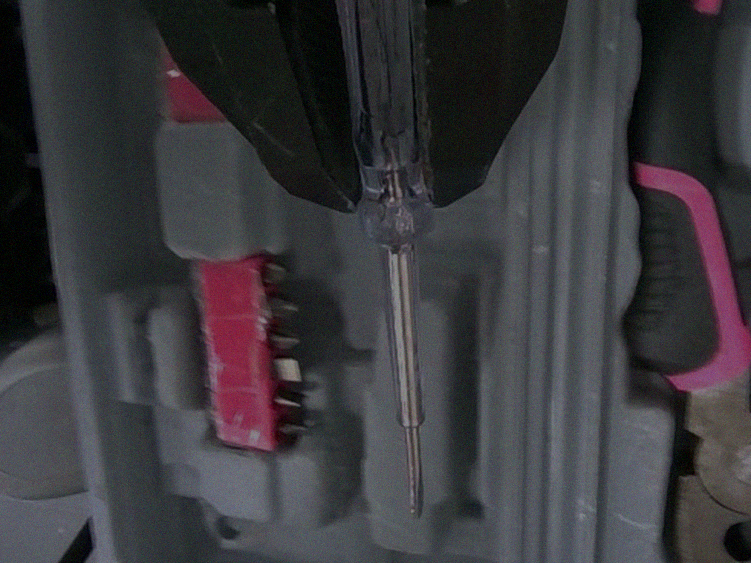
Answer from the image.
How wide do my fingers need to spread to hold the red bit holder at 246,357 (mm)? ~20 millimeters
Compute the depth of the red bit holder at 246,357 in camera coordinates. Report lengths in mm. ~136 millimeters
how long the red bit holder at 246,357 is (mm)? ~46 millimeters
